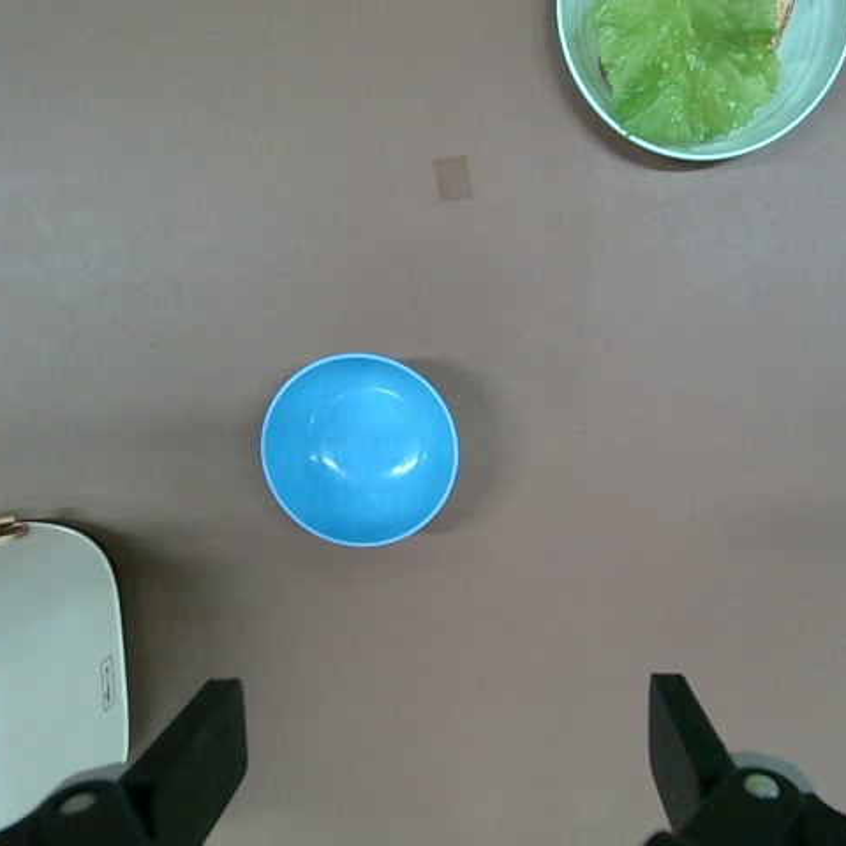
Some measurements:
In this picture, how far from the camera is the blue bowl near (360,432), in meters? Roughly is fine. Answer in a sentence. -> The blue bowl near (360,432) is at a depth of 0.51 meters.
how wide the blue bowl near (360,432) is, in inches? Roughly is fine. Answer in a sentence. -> In reality, the blue bowl near (360,432) is 5 inches wide.
